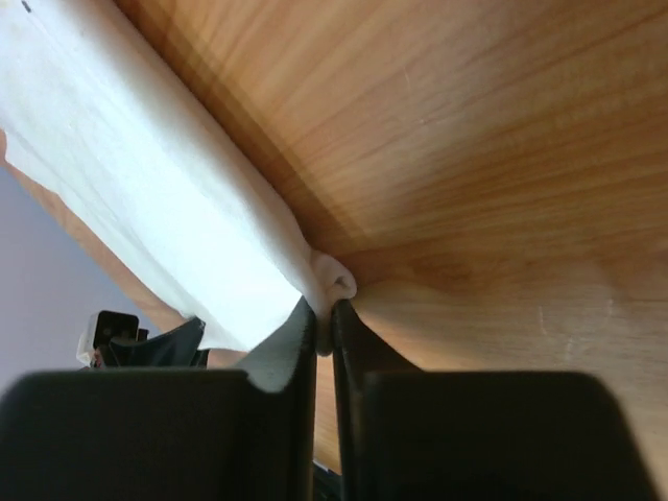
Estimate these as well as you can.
**Where in the image do you see the cloth, and how far from the camera (in mm)?**
(336,278), 128 millimetres

**Using depth, how far is the spot at (37,254) from the spot at (76,42)? Give it in mm. Roughly is fine.**
631 millimetres or so.

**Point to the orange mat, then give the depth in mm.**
I can't tell, because I don't see any orange mat.

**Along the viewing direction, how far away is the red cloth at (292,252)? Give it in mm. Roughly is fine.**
I can't tell, because I don't see any red cloth.

**how far away is the spot at (53,103) from the camera in this shot
Give it in mm. Roughly is fine.**
It's roughly 171 millimetres from the lens.

